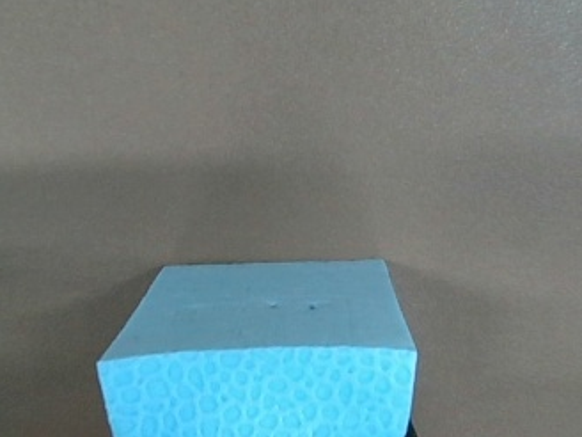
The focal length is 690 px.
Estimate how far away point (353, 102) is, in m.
0.176
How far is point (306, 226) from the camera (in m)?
0.181
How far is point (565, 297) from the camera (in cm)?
18.3
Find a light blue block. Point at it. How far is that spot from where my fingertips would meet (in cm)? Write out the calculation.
Where the fingertips would meet: at (269, 436), depth ≈ 16.4 cm
Light blue block: at (252, 361), depth ≈ 12.5 cm
Ahead = object depth − fingertip depth = 12.5 − 16.4 = -3.9 cm
Right of the fingertips ≈ 0.0 cm
Down from the fingertips ≈ -2.8 cm
Distance = √(ahead² + right² + down²) = √((-3.9)² + 0.0² + (-2.8)²) = 4.8 cm
